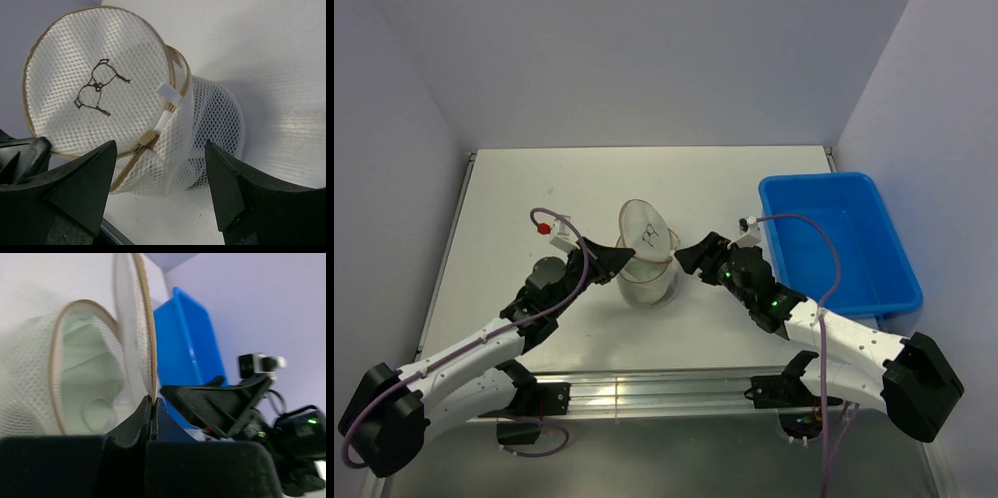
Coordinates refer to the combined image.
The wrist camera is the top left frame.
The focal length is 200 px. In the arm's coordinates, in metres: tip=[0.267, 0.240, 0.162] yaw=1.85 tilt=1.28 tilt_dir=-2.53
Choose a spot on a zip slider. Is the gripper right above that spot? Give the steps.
Zip slider: at (148, 138)
Spot straight below the gripper: (256, 157)
Error right in the picture ≈ -0.029 m
Error up in the picture ≈ 0.010 m
Picture right, in the arm's axes = (cos(yaw), sin(yaw)) = (cos(1.85), sin(1.85)) = (-0.276, 0.961)
Picture up, in the arm's axes = (-sin(yaw), cos(yaw)) = (-0.961, -0.276)
Move = error right * picture right + error up * picture up = -0.029 * (-0.276, 0.961) + 0.010 * (-0.961, -0.276) = (-0.002, -0.031) m
Target = tip + move = (0.267, 0.240) + (-0.002, -0.031) = (0.265, 0.209) m
Distance to move = sqrt((-0.002)^2 + (-0.031)^2) = 0.031 m
Lined up (within 0.02 m)? 0.031 >= 0.02, so no
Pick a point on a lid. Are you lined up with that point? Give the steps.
Lid: at (97, 76)
Spot straight below the gripper: (256, 157)
Error right in the picture ≈ -0.065 m
Error up in the picture ≈ 0.073 m
Picture right, in the arm's axes = (cos(yaw), sin(yaw)) = (cos(1.85), sin(1.85)) = (-0.276, 0.961)
Picture up, in the arm's axes = (-sin(yaw), cos(yaw)) = (-0.961, -0.276)
Move = error right * picture right + error up * picture up = -0.065 * (-0.276, 0.961) + 0.073 * (-0.961, -0.276) = (-0.052, -0.083) m
Target = tip + move = (0.267, 0.240) + (-0.052, -0.083) = (0.215, 0.157) m
Distance to move = sqrt((-0.052)^2 + (-0.083)^2) = 0.098 m
Lined up (within 0.02 m)? 0.098 >= 0.02, so no
